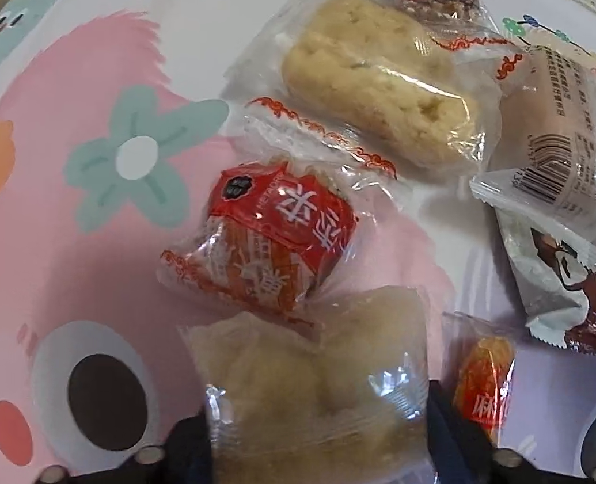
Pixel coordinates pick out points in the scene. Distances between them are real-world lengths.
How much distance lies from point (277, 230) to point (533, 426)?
12.7 centimetres

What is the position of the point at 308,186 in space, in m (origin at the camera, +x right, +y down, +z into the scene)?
(0.003, -0.016, 0.103)

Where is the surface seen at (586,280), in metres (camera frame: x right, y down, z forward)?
(0.099, 0.009, 0.092)

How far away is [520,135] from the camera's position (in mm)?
93

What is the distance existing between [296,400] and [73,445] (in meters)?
0.103

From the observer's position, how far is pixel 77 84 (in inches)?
5.64

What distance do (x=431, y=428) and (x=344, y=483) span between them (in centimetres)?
3.0

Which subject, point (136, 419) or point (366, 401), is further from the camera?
point (136, 419)

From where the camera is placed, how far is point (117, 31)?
0.151 m

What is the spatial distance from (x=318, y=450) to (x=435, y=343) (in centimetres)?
5.8

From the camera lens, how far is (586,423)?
4.14 inches

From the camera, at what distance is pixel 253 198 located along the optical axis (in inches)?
3.75

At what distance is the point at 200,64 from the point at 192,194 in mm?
65

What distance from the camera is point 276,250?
94mm

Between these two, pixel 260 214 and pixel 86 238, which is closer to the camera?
pixel 260 214

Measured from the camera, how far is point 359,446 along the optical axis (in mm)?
83

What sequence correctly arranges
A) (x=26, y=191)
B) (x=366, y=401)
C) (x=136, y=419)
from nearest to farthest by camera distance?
(x=366, y=401), (x=136, y=419), (x=26, y=191)

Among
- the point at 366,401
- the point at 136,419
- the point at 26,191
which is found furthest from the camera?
the point at 26,191

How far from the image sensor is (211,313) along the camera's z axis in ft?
0.389

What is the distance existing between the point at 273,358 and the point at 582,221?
107mm

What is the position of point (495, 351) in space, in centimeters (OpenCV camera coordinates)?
(6.5, 3.4, 9.9)

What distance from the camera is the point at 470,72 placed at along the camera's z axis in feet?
0.360

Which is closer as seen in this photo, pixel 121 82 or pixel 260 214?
pixel 260 214
